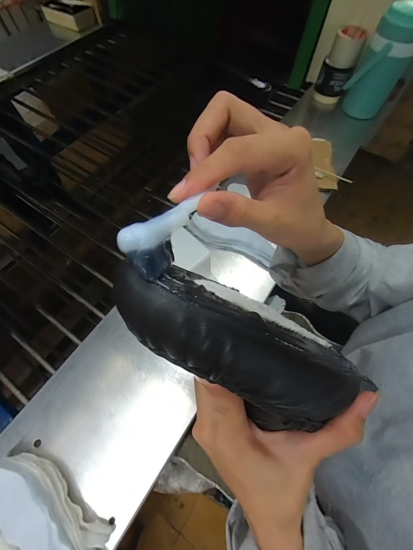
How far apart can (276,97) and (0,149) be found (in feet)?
2.911

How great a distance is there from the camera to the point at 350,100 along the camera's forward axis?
2.406ft

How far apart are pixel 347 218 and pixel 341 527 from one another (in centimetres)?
175.5

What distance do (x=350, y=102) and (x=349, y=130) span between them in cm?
7.9

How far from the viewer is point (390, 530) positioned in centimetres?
17.5

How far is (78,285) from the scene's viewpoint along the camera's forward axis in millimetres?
786

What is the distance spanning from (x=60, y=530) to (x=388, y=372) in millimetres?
442

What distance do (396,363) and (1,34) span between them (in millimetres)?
2916

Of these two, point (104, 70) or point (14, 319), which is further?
point (104, 70)

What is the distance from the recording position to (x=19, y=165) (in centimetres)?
61.7

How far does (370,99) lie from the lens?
70.9 cm

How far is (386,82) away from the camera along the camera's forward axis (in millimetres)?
656

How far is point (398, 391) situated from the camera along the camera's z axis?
24.1 cm

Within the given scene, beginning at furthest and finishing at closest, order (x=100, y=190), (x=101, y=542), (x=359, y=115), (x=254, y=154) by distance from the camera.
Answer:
(x=100, y=190) > (x=359, y=115) > (x=101, y=542) > (x=254, y=154)

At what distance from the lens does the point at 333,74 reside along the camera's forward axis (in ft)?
2.393

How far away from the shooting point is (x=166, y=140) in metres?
0.964

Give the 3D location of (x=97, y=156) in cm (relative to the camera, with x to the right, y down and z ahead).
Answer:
(-48.0, -52.3, 104.8)

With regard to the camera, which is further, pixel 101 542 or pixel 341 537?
pixel 101 542

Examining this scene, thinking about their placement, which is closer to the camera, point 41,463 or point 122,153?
point 41,463

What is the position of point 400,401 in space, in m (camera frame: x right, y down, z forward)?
(0.193, 0.126, 0.236)

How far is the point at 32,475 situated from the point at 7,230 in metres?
0.934

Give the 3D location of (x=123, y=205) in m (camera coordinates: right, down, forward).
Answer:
(-0.429, -0.360, 1.222)

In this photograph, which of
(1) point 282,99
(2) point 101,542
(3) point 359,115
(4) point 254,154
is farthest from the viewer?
(1) point 282,99
